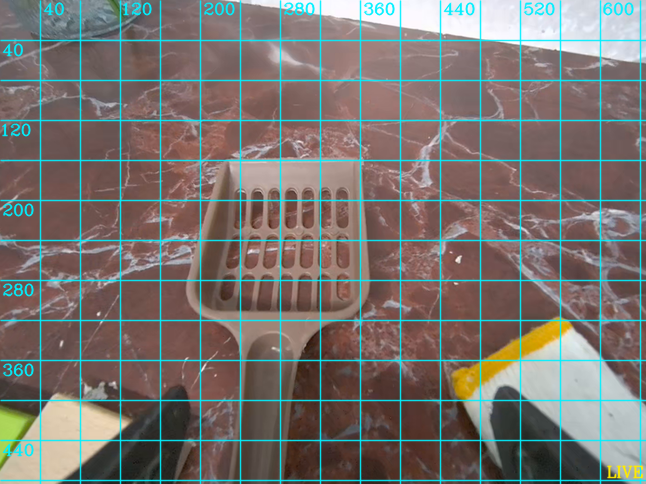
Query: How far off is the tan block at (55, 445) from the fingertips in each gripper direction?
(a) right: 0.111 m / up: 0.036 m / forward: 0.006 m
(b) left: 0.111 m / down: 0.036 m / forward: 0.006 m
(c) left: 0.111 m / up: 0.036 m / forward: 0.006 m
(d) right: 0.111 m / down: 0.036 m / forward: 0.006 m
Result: b
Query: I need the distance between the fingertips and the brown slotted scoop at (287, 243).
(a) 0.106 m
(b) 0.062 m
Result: a
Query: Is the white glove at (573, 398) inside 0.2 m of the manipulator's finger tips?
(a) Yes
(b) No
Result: a
